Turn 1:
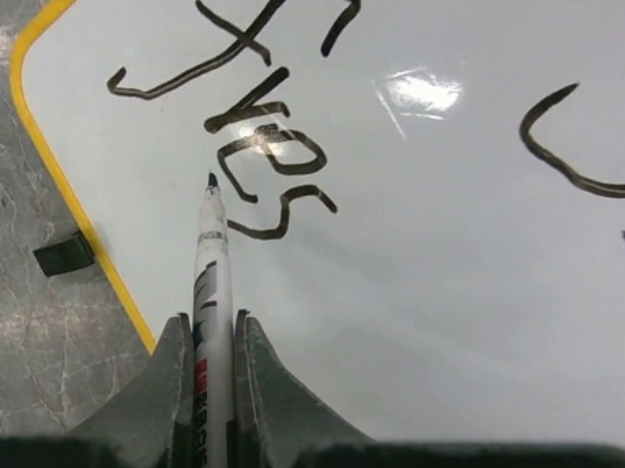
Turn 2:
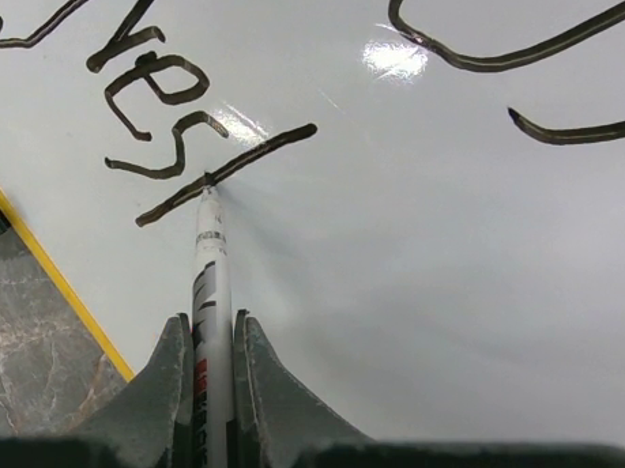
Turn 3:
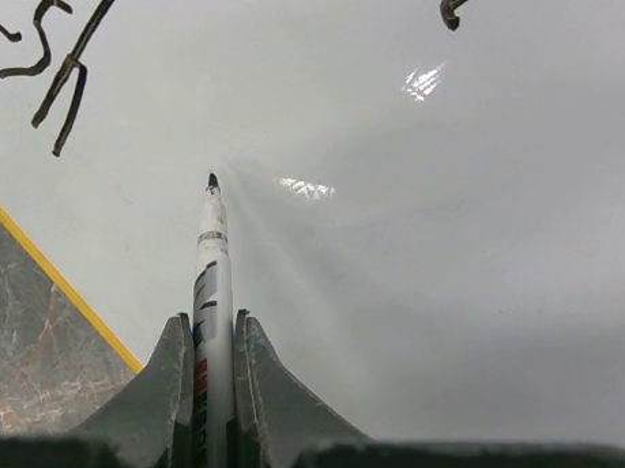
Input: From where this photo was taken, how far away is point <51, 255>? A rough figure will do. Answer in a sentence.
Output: The camera's distance to point <51, 255> comes out to 25 cm.
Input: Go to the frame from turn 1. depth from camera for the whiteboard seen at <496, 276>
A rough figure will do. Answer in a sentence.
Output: The whiteboard seen at <496, 276> lies at roughly 18 cm from the camera.
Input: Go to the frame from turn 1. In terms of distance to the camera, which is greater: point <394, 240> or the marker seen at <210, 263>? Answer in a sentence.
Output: Of point <394, 240> and the marker seen at <210, 263>, the one sitting further away is point <394, 240>.
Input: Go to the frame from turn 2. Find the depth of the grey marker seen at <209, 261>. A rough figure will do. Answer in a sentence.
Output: The depth of the grey marker seen at <209, 261> is 15 cm.
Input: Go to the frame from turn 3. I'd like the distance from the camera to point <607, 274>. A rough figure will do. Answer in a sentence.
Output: Seen from the camera, point <607, 274> lies at a depth of 16 cm.
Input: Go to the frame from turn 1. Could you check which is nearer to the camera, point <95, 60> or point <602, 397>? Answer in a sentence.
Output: For point <95, 60> versus point <602, 397>, closer to the camera is point <602, 397>.
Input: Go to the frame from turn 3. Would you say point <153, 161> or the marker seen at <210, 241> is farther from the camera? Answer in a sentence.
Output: From the camera's viewpoint, the farther of point <153, 161> and the marker seen at <210, 241> is point <153, 161>.
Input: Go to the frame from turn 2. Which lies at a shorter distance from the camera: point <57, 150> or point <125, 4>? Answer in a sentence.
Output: Comparing point <57, 150> and point <125, 4>, the smaller distance from the camera belongs to point <125, 4>.
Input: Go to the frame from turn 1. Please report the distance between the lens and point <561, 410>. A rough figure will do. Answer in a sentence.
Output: Looking through the camera, point <561, 410> is about 18 cm away.
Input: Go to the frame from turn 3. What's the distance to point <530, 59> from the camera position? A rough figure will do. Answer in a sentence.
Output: The z-distance from the camera to point <530, 59> is 15 cm.
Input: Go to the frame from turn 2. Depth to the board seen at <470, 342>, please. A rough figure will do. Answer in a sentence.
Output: The depth of the board seen at <470, 342> is 18 cm.
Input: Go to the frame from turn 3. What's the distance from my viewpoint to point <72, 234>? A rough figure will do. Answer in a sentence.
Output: The range from the camera to point <72, 234> is 23 cm.
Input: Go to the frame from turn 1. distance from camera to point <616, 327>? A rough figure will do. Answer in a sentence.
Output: Point <616, 327> has a depth from the camera of 17 cm.
